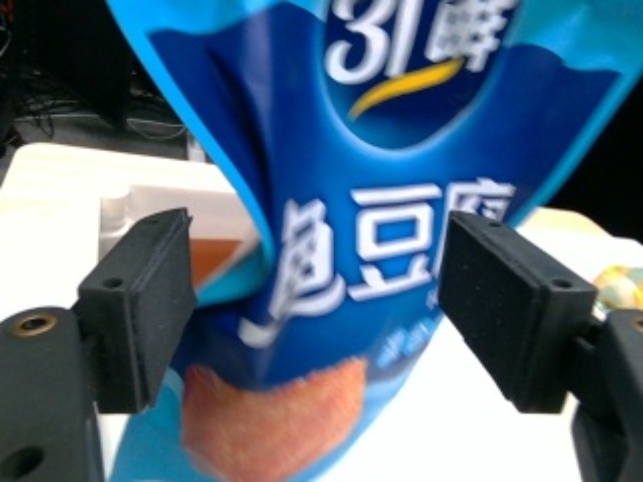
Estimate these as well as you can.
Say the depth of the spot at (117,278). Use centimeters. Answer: ~7.2 cm
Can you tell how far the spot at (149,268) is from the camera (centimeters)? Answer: ~7.7 cm
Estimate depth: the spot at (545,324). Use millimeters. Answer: ~78 mm
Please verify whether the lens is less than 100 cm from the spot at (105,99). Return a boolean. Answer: false
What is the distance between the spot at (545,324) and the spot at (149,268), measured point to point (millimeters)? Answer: ~70 mm
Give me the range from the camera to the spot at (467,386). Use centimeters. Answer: ~30.6 cm
